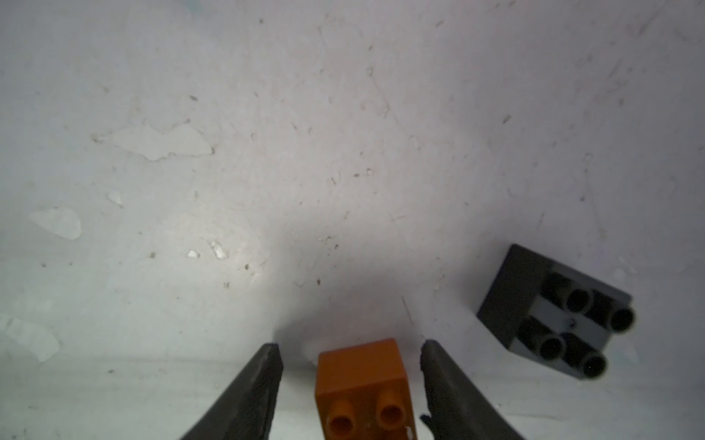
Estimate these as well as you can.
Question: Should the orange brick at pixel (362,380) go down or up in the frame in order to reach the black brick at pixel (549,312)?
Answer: up

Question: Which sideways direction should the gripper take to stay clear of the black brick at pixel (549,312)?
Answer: left

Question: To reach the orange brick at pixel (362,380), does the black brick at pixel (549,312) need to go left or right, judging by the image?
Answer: left

